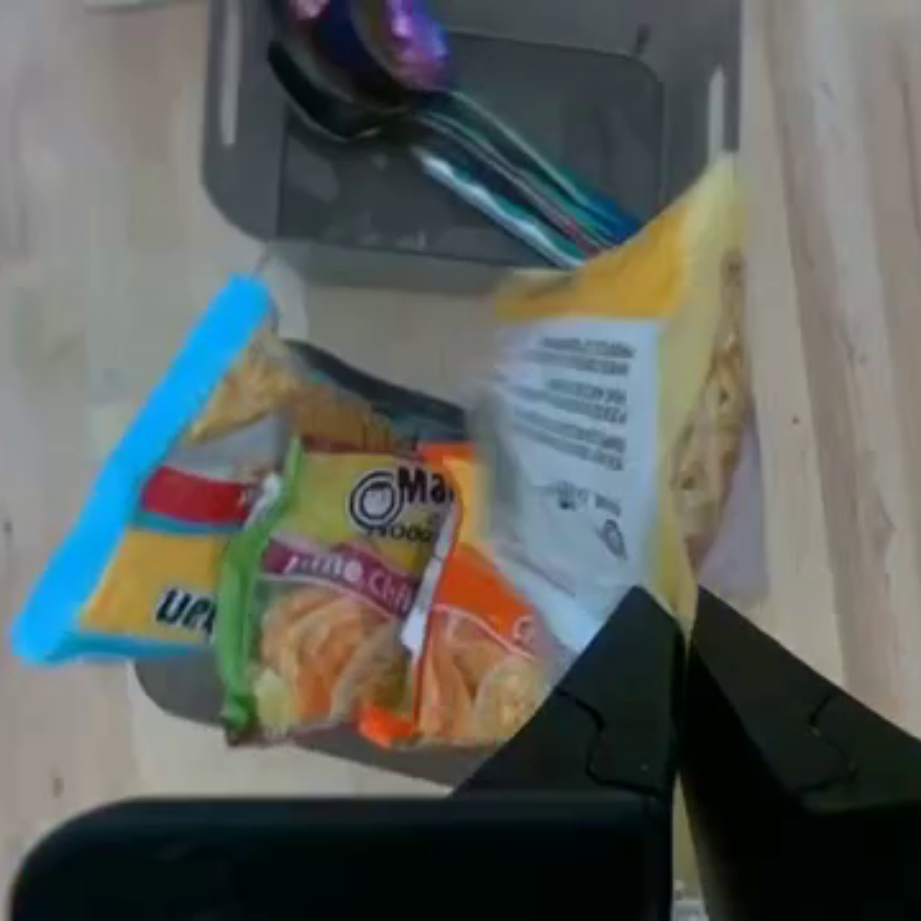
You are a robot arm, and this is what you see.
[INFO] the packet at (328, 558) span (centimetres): 9.7
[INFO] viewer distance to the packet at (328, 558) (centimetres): 27.1
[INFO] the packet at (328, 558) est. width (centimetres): 5.8
